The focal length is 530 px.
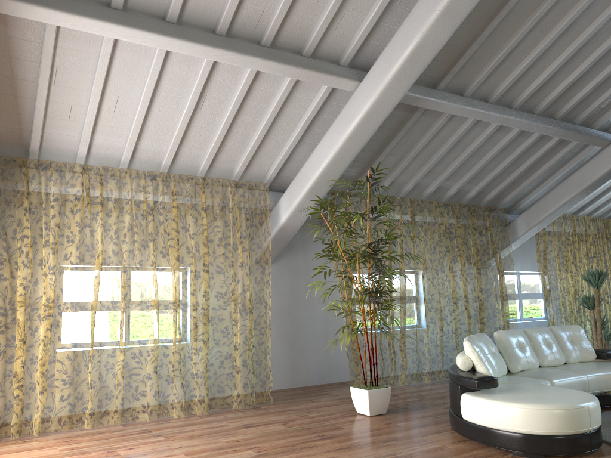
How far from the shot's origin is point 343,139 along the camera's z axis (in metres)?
5.34

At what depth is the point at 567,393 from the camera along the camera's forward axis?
162 inches

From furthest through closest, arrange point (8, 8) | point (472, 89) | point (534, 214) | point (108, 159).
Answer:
1. point (534, 214)
2. point (472, 89)
3. point (108, 159)
4. point (8, 8)

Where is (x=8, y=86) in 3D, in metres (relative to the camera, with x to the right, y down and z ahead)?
(-2.52, -1.21, 4.49)

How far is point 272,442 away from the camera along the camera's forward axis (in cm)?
436

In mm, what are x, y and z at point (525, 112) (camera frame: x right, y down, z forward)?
(2744, -1452, 6586)

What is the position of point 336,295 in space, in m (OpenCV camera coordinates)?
(0.45, 0.97, 7.70)

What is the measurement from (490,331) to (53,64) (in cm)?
1088

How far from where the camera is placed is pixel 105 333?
11845 millimetres

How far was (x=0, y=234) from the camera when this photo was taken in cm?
1241

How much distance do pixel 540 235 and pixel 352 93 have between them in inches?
423

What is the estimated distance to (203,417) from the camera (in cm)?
542

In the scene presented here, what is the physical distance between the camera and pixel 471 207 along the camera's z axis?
41.6ft

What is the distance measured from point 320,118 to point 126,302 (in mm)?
6490

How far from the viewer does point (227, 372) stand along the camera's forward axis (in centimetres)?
1114

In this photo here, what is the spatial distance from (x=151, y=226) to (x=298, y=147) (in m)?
7.06

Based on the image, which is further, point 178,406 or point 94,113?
point 178,406

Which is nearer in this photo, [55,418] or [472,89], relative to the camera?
[472,89]

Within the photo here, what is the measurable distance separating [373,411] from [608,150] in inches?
200

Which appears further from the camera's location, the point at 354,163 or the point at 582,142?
the point at 582,142

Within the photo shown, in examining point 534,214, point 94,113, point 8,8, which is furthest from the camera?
point 534,214

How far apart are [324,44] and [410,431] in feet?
11.8

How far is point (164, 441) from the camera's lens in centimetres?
448
